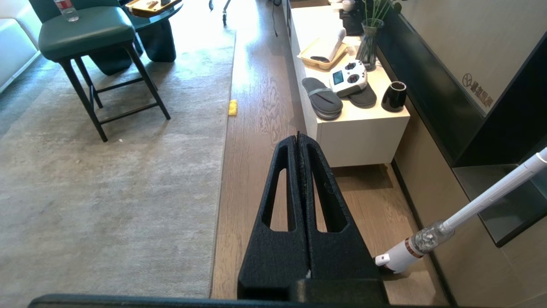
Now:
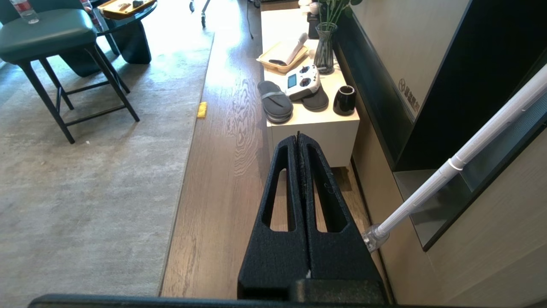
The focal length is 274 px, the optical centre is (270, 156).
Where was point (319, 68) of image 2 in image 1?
[365, 65]
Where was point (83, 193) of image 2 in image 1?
[121, 191]
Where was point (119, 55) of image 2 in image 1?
[143, 54]
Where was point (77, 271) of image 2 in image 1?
[125, 269]
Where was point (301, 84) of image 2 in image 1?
[349, 80]
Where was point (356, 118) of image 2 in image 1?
[406, 114]
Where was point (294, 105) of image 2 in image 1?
[342, 101]
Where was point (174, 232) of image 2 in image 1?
[218, 229]
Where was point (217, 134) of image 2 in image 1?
[251, 131]
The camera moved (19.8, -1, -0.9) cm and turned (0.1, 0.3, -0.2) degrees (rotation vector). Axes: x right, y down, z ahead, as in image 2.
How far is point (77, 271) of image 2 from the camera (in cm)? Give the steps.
Match in image 1: (125, 269)
Lens distortion: small
Without the rotation = (125, 269) rotated by (-0.1, -0.3, 0.2) degrees = (123, 269)
Disparity in x = 123 - 77 = 46 px
Pixels from centre = 123 - 270 = -147 px
Depth = (focal length * move right - pixels from centre * move ahead) / disparity = (274 * 19.8 - (-147) * (-0.9)) / 46 = (5425.2 - 132.3) / 46 = 5292.9 / 46 = 115.1 cm
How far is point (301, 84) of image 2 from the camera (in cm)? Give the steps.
Match in image 1: (349, 80)
Lens distortion: small
Without the rotation = (349, 80) rotated by (-0.1, -0.3, 0.2) degrees = (348, 81)
Disparity in x = 348 - 301 = 47 px
Pixels from centre = 348 - 270 = 78 px
Depth = (focal length * move right - pixels from centre * move ahead) / disparity = (274 * 19.8 - 78 * (-0.9)) / 47 = (5425.2 - (-70.2)) / 47 = 5495.4 / 47 = 116.9 cm
